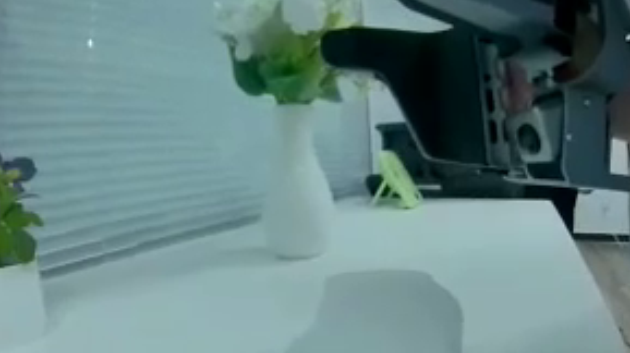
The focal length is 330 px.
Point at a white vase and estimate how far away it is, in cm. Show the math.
Pixel: (297, 214)
Edges: (269, 181), (325, 181)
Span in the image = 325 - 269 = 56 px
Actual span ≈ 7.4 cm
Depth = focal length * actual span / span in the image = 330 * 7.4 / 56 = 43.6 cm
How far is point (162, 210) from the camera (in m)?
0.526
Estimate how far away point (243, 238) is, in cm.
54.4
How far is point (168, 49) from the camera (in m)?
0.512
